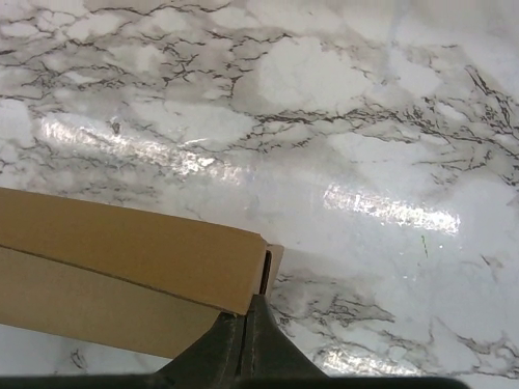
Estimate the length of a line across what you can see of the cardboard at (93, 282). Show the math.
Physical span ≈ 5.6 cm
Endpoints: (83, 339), (108, 205)
Span in pixels = √((108 − 83)² + (339 − 205)²) = 136 px
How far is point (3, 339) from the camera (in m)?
0.27
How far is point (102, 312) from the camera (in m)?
0.17
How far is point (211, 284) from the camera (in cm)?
14.4
